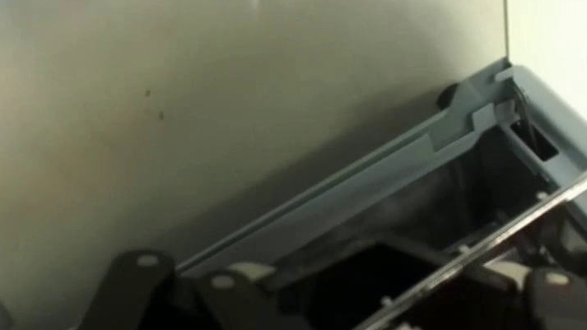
In this image, the depth of the surface at (x=475, y=276) is roughly 12.6 centimeters.
Along the camera's viewing axis, the surface at (x=225, y=313) is 11.0 centimeters out.
Of the surface at (x=241, y=255) and the surface at (x=486, y=35), the lower depth value goes to the surface at (x=241, y=255).
The distance from the camera to the surface at (x=76, y=49) is 16.9 centimeters.
The range from the camera to the surface at (x=137, y=16) is 17.0 centimeters.
The camera sees the surface at (x=414, y=295) at a depth of 12.7 centimeters.
